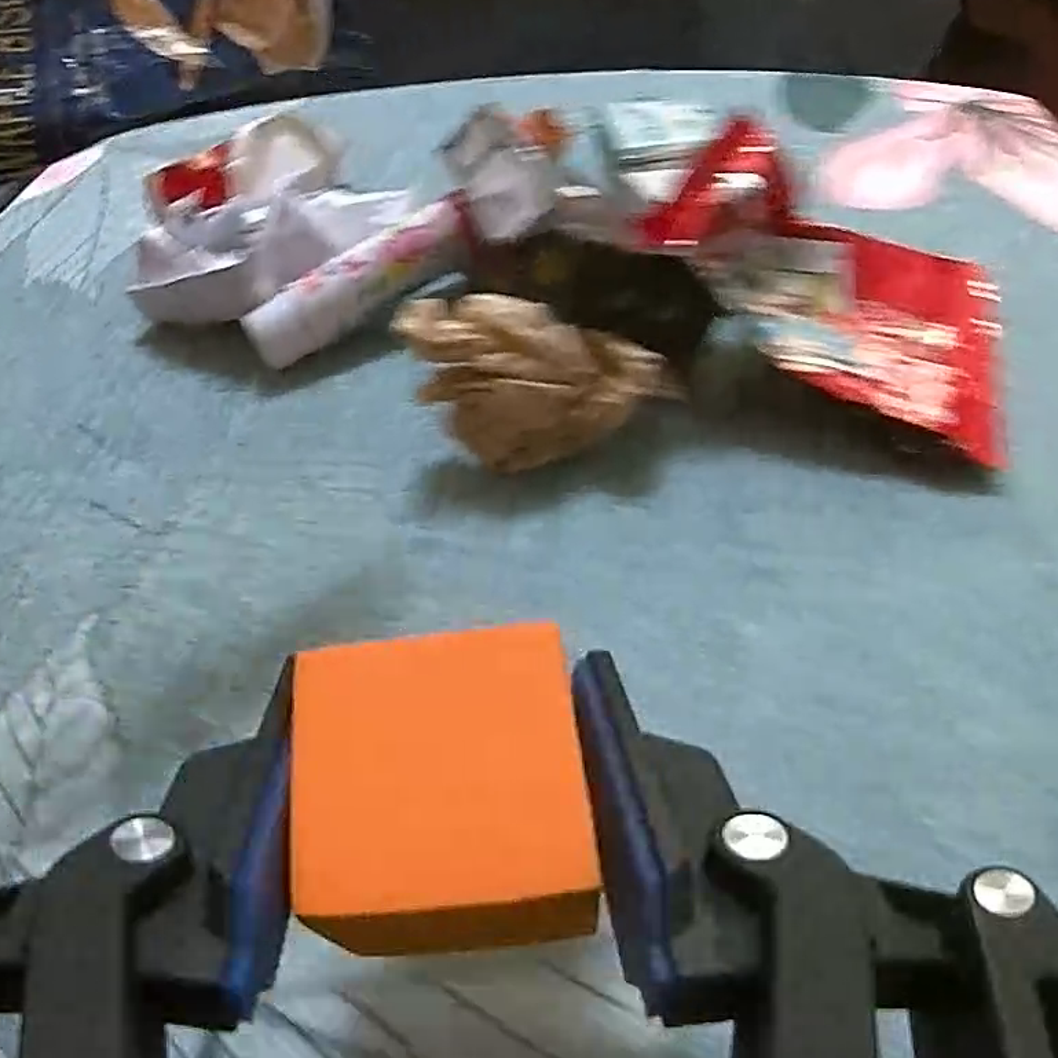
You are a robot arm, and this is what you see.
Question: Suppose a straight sweep across the picture passes the red wrapper and then the orange block at column 445, row 783. Does it end on the left or right side?
Answer: left

Question: Were the red wrapper swapped with the orange block at column 445, row 783, would the red wrapper move toward the right side of the frame?
Answer: no

